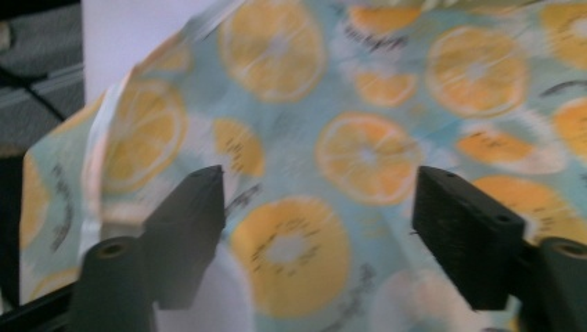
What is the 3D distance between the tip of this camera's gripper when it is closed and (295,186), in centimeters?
3.0

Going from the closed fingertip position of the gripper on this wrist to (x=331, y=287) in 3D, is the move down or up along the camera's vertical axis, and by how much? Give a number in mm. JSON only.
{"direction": "down", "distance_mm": 42}

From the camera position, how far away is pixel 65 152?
128mm

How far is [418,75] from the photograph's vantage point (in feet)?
0.56

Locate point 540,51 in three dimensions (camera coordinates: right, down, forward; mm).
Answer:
(138, -63, 166)

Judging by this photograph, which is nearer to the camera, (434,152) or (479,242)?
(479,242)

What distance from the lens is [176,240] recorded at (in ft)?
0.22

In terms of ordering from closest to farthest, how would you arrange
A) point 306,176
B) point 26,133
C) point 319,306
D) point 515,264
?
point 515,264 < point 319,306 < point 306,176 < point 26,133

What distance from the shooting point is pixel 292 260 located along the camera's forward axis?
0.413ft

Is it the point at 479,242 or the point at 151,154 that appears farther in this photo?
the point at 151,154

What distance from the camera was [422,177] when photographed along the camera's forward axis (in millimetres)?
89

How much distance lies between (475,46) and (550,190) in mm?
89

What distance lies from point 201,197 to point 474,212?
6.6cm

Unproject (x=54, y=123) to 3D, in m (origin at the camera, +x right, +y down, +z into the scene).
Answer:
(-0.826, -0.145, 1.034)

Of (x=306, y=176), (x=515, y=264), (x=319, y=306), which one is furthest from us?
(x=306, y=176)

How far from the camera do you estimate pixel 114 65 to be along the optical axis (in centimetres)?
19.0

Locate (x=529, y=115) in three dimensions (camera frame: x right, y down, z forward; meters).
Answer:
(0.120, -0.025, 0.151)

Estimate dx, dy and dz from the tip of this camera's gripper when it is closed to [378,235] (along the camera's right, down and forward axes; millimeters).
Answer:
(28, 23, 16)

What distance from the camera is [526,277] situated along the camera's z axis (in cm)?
6.0

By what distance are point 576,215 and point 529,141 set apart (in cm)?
3.8

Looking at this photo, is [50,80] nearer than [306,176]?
No

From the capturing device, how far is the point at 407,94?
0.16 meters

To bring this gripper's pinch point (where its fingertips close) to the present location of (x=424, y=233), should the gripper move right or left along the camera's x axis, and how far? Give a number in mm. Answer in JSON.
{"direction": "right", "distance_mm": 29}

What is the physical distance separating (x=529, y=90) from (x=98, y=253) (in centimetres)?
20.0

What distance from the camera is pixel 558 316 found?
2.00 inches

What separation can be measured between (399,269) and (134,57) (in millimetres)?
197

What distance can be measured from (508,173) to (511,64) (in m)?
0.07
